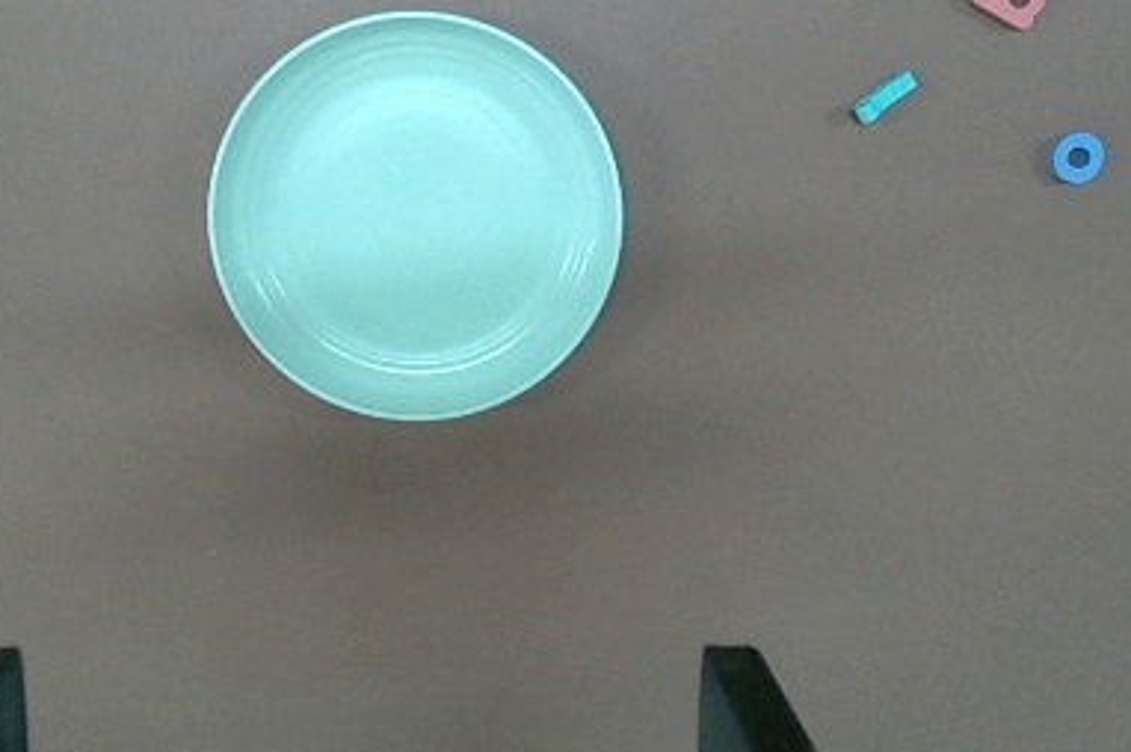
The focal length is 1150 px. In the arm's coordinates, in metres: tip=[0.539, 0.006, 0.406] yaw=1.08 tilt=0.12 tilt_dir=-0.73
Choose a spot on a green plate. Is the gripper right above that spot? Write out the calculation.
Green plate: at (413, 211)
Going straight down, the gripper lands at: (440, 196)
Error right in the picture ≈ -0.013 m
Error up in the picture ≈ -0.007 m
Picture right, in the arm's axes = (cos(yaw), sin(yaw)) = (cos(1.08), sin(1.08)) = (0.471, 0.882)
Picture up, in the arm's axes = (-sin(yaw), cos(yaw)) = (-0.882, 0.471)
Move = error right × picture right + error up × picture up = -0.013 × (0.471, 0.882) + (-0.007) × (-0.882, 0.471) = (0.000, -0.015) m
Goal = tip + move = (0.539, 0.006) + (0.000, -0.015) = (0.539, -0.009) m
Length of the move = √(0.000² + (-0.015)²) = 0.015 m
Lined up (within 0.02 m)? 0.015 < 0.02, so yes
